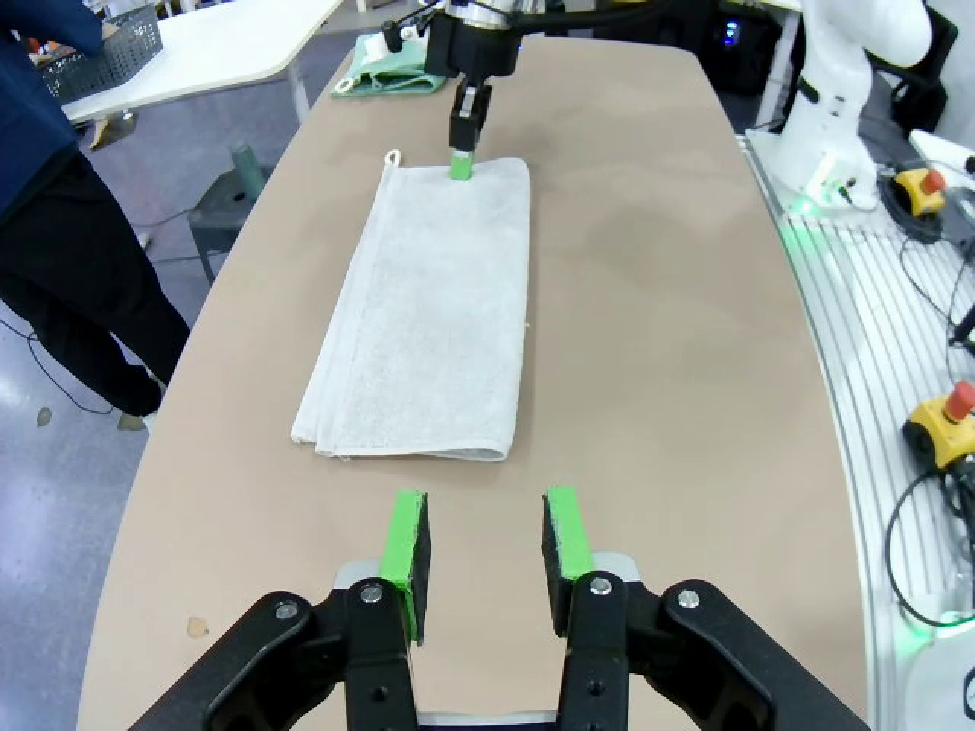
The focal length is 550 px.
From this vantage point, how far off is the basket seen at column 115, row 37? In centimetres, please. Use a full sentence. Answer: The camera is separated from the basket seen at column 115, row 37 by 88.6cm.
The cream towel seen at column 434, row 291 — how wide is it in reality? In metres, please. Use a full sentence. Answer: In reality, the cream towel seen at column 434, row 291 is 0.175m wide.
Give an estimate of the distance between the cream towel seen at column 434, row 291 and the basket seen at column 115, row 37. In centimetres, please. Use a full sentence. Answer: Taking depth into account, the cream towel seen at column 434, row 291 and the basket seen at column 115, row 37 are 113.3cm apart.
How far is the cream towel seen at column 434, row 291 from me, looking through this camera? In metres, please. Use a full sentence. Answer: The range from the camera to the cream towel seen at column 434, row 291 is 0.503m.
